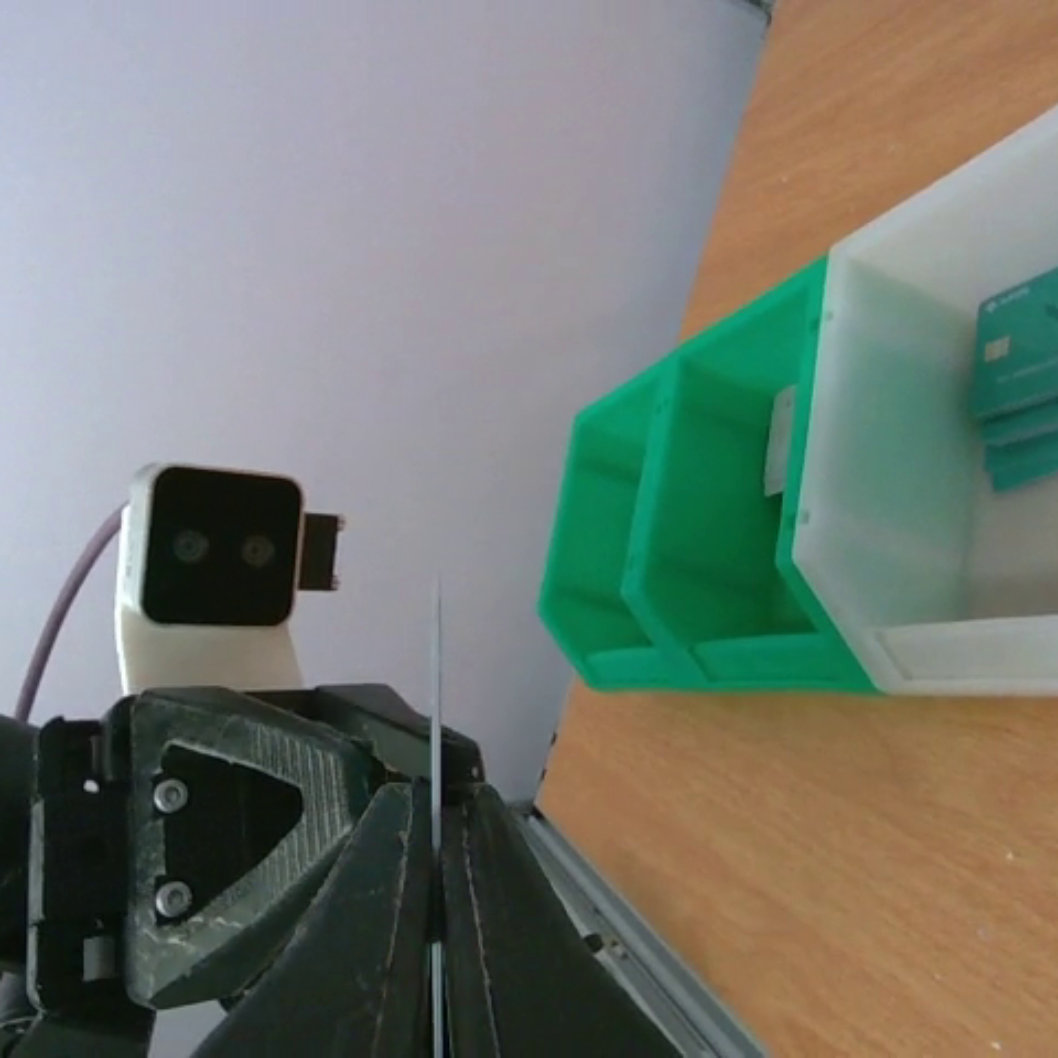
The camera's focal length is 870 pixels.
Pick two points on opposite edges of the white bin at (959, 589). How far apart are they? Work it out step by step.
Actual size: about 18.5 cm
Opposite edges: (968, 164), (968, 693)
Size in the image = 693 - 164 = 529 px
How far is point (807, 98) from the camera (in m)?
0.57
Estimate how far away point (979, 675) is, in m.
0.29
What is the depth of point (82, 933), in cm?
19.5
